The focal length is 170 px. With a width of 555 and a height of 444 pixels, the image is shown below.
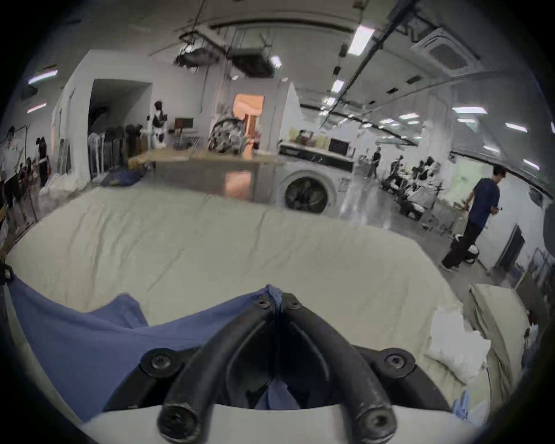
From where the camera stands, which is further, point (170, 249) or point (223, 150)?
point (223, 150)

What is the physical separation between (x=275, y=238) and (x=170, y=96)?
19.124 feet

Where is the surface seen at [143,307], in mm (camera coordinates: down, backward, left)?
(183, -248, 289)

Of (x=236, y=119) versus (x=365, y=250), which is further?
(x=236, y=119)

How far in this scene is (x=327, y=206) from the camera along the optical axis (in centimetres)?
129.2

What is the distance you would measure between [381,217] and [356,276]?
9.988ft

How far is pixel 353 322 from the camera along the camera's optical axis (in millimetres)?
313

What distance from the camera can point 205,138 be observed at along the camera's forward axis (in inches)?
200.13

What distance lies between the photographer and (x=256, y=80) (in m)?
4.64

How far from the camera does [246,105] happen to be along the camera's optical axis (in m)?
5.34

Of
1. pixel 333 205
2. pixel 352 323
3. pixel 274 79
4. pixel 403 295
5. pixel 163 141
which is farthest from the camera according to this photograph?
pixel 274 79

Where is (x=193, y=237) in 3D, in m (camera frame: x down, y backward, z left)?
(0.050, -0.484, 0.268)

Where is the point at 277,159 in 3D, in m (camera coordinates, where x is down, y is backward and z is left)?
(-0.457, -1.150, -0.001)

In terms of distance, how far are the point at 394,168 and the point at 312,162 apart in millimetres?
6138

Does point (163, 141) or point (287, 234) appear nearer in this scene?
point (287, 234)

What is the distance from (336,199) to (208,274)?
112.5 centimetres

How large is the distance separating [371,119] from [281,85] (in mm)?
4416

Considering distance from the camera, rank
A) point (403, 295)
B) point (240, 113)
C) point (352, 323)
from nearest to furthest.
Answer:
point (352, 323) < point (403, 295) < point (240, 113)

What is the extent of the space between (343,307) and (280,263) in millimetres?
208

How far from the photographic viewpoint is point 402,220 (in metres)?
2.95

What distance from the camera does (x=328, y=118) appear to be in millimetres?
6418

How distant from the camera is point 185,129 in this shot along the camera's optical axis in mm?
4304

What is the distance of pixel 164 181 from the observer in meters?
0.86
